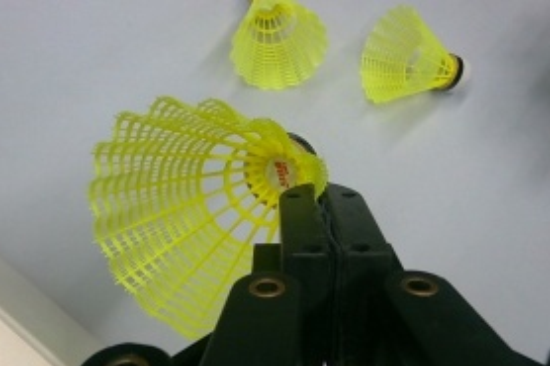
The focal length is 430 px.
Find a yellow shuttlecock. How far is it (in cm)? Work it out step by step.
Position in the image: (279, 44)
Edge pixels: (239, 26), (317, 65)
Size in pixels = sqrt((317 - 239)^2 + (65 - 26)^2) = 87 px
Physical size ≈ 6.0 cm
Depth = focal length * physical size / size in pixels = 430 * 6.0 / 87 = 29.7 cm
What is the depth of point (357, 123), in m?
0.32
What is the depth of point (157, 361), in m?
0.06
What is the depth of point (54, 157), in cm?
27.0
